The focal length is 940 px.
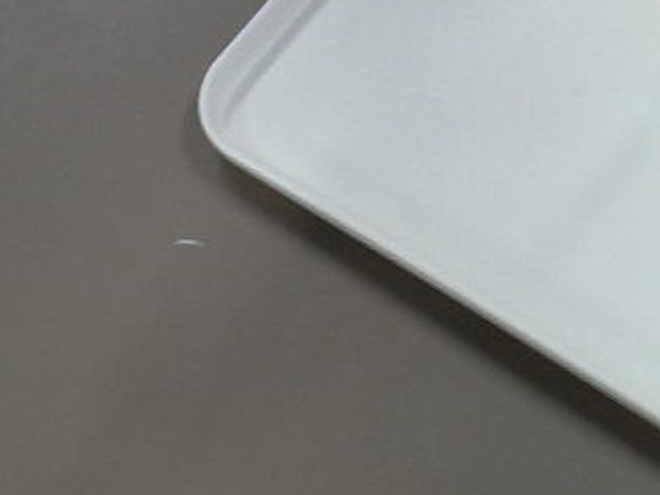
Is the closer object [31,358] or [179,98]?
[31,358]

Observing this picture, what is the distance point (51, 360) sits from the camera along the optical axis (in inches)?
14.09

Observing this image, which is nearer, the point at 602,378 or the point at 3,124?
the point at 602,378

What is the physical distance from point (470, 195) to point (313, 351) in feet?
0.286

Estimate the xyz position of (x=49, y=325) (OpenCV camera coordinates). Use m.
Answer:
(-0.112, 0.031, 0.365)

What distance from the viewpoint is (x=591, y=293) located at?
355 mm

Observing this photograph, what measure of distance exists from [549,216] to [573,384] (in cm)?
6.7

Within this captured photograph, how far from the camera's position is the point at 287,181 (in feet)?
1.234

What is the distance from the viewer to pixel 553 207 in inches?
14.64

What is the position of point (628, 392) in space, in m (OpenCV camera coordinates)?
(0.101, 0.050, 0.332)

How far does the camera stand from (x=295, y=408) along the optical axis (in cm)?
34.4

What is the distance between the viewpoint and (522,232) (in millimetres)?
368

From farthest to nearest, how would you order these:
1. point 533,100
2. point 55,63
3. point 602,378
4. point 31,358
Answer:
1. point 55,63
2. point 533,100
3. point 31,358
4. point 602,378

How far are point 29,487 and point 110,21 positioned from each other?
0.215m

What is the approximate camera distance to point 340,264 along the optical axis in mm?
369

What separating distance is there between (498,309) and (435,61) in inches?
4.59

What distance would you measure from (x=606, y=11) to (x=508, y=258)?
12.0 cm

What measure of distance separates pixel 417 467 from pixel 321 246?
9.5 centimetres

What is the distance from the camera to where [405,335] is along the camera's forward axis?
0.354m

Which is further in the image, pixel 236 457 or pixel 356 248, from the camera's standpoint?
pixel 356 248

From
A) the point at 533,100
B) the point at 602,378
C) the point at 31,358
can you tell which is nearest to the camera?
the point at 602,378

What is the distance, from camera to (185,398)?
348 millimetres

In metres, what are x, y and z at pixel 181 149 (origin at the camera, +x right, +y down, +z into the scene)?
(-0.063, -0.042, 0.397)
